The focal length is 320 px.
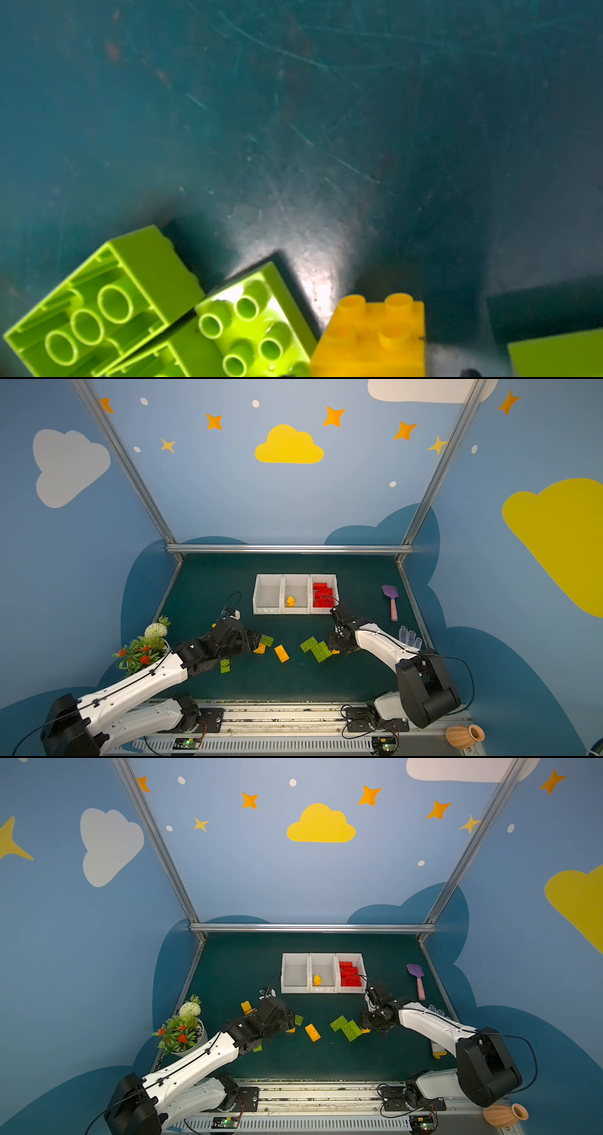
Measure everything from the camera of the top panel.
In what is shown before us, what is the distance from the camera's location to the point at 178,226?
0.137m

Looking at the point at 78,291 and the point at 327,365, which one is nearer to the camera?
the point at 327,365

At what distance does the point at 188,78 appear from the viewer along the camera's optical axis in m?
0.125

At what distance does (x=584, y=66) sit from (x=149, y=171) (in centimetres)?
15.0

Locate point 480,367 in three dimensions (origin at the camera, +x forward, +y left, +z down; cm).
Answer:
(10.2, -6.4, 6.0)

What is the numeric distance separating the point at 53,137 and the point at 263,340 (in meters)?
0.112

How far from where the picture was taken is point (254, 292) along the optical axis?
115 mm

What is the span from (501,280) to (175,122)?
0.412 feet

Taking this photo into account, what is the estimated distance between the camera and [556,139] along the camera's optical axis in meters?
0.085

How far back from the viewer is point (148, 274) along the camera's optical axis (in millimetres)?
120

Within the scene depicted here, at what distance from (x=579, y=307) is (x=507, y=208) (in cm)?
4.0

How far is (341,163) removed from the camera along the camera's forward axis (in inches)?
4.32

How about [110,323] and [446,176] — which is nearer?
[446,176]

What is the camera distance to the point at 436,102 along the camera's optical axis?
0.096 meters

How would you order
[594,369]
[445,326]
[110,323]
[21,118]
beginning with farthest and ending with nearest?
[21,118] → [110,323] → [445,326] → [594,369]

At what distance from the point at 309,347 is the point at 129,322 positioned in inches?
2.65

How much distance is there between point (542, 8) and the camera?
8.2cm

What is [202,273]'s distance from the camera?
137mm

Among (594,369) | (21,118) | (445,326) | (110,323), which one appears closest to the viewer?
(594,369)

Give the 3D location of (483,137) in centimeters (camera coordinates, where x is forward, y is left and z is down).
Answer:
(9.2, -5.7, -1.5)

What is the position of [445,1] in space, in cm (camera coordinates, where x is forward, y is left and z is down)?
(9.1, -4.3, -5.2)

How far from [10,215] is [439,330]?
0.182 metres

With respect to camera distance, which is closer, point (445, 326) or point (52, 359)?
point (445, 326)
